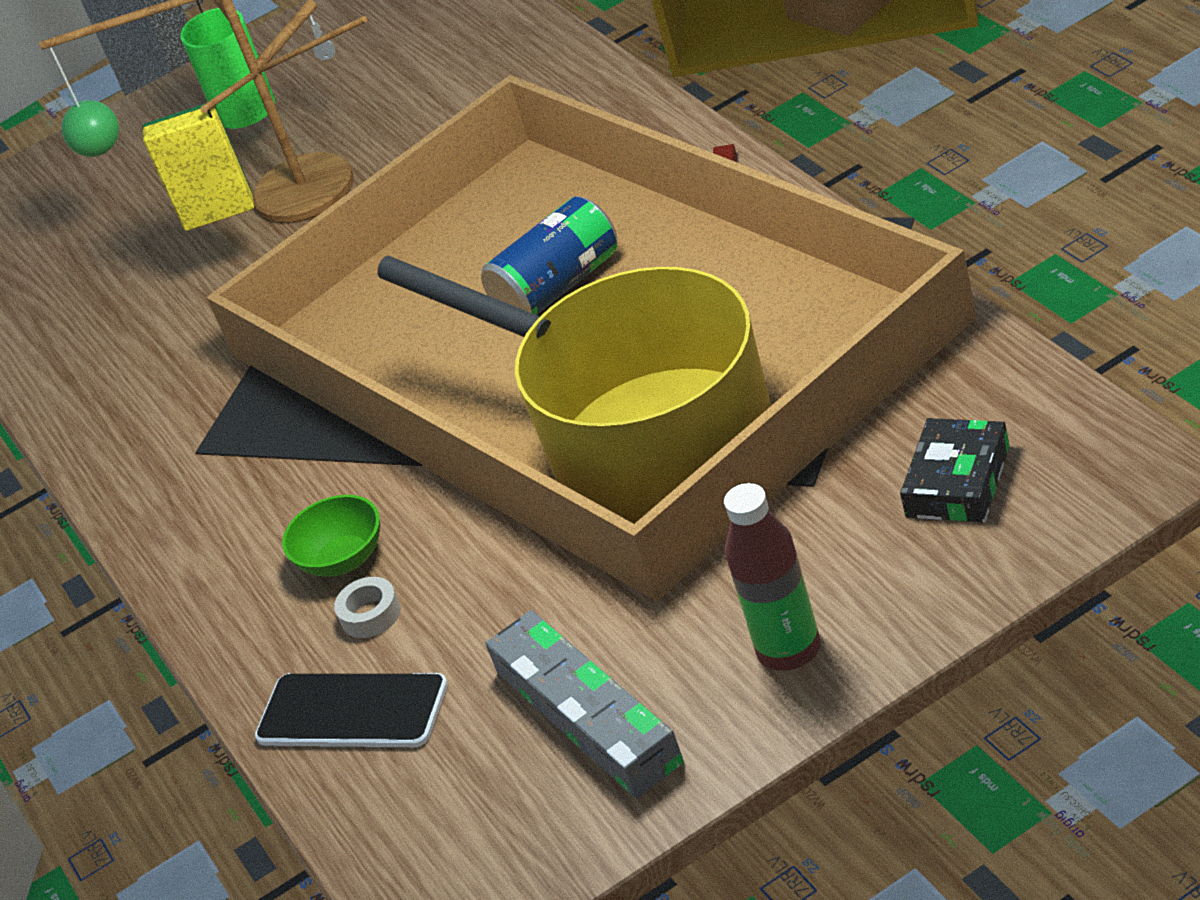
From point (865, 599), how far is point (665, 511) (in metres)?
0.170

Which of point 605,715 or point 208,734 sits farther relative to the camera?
point 208,734

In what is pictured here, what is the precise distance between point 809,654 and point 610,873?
9.24 inches

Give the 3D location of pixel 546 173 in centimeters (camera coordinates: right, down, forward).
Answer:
(-5.4, -27.8, 237.8)

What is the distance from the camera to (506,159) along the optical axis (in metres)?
2.415

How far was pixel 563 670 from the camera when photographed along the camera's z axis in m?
1.808

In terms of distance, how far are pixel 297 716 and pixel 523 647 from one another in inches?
7.77

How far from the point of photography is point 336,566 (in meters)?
1.977

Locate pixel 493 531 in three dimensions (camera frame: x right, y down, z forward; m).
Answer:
(-0.090, 0.069, 2.003)

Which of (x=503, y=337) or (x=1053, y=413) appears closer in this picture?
(x=1053, y=413)

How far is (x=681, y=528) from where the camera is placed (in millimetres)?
1879

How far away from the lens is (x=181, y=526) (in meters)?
2.114

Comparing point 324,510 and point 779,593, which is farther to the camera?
point 324,510

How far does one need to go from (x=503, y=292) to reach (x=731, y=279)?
0.690 ft

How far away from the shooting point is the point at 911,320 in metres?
1.987

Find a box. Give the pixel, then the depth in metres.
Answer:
(585, 703), 1.776 metres

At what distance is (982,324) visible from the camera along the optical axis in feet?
6.695

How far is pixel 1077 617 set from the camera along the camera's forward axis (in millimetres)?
2925

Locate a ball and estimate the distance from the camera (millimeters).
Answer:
[90,128], 2355 millimeters
